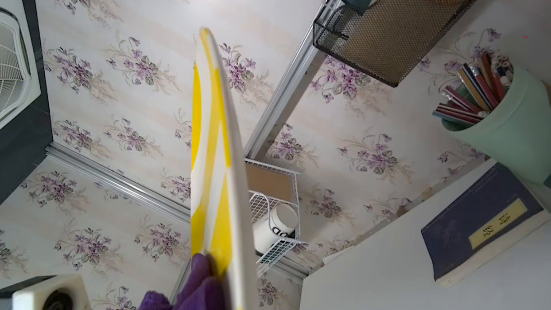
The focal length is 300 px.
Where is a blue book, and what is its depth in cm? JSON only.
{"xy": [483, 221], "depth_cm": 48.9}
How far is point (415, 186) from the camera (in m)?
0.69
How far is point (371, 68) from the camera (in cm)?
45.5
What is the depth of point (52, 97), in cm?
82.7
